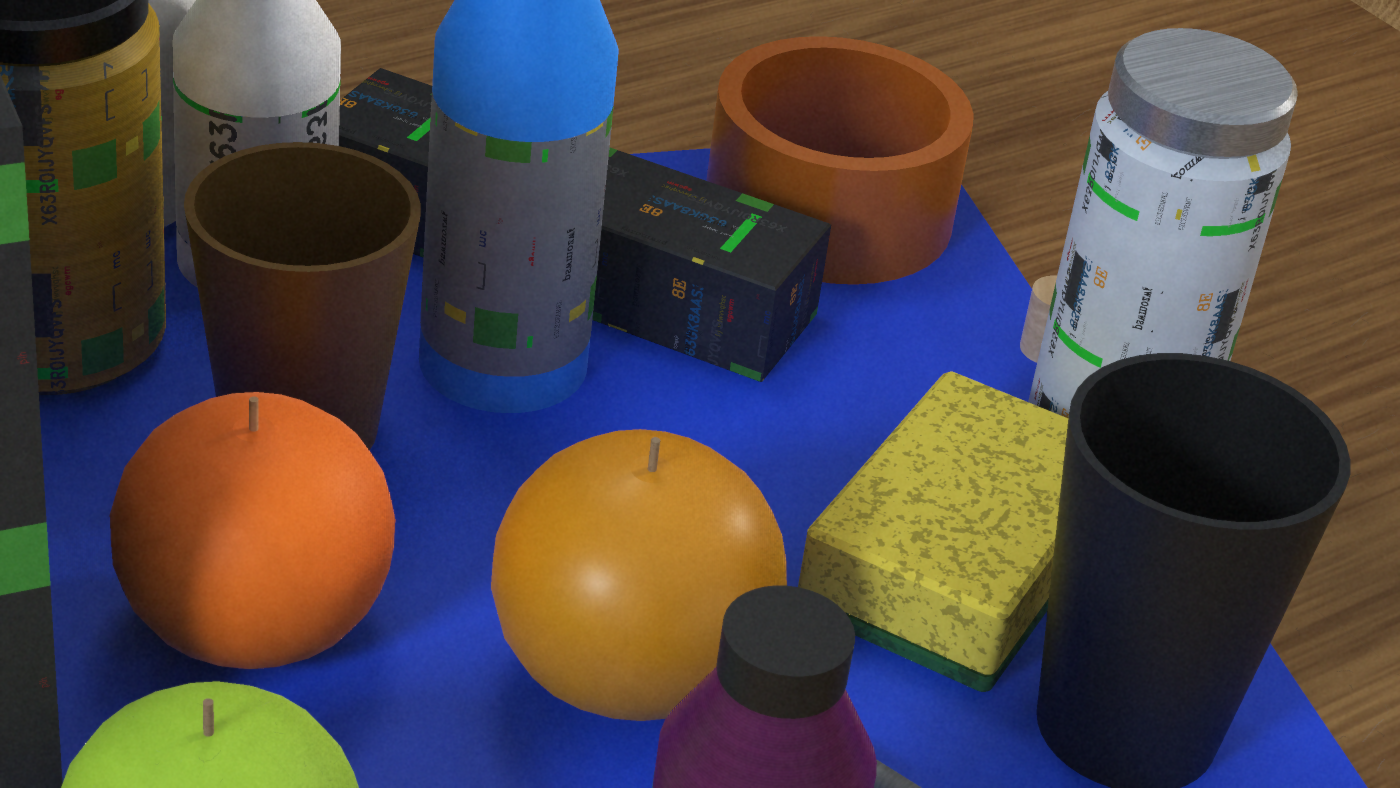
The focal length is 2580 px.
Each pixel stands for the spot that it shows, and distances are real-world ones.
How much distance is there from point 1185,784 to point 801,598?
0.650 ft

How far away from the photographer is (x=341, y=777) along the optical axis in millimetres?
627

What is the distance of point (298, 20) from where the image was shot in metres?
0.825

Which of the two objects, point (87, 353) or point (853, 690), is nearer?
point (853, 690)

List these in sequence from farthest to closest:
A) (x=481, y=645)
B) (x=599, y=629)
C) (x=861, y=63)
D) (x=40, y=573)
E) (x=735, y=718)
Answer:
(x=861, y=63) → (x=481, y=645) → (x=599, y=629) → (x=40, y=573) → (x=735, y=718)

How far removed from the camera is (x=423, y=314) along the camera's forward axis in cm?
83.9

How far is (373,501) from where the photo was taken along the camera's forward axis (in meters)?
0.711

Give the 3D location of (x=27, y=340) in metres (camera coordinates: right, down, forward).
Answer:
(-0.152, -0.012, 0.583)

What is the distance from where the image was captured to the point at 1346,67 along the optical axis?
42.88 inches

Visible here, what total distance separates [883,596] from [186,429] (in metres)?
0.207

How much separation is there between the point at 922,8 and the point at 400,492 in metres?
0.395

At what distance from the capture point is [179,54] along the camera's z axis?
83.0 cm

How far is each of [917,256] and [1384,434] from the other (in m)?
0.174

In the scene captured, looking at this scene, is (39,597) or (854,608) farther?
(854,608)

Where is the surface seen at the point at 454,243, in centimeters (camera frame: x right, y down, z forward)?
(-7.7, -4.7, 80.6)

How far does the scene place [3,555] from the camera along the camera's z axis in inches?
24.28

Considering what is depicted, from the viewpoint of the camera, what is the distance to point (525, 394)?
836mm

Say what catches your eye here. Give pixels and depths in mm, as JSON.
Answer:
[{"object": "sponge", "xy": [947, 532], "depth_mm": 764}]
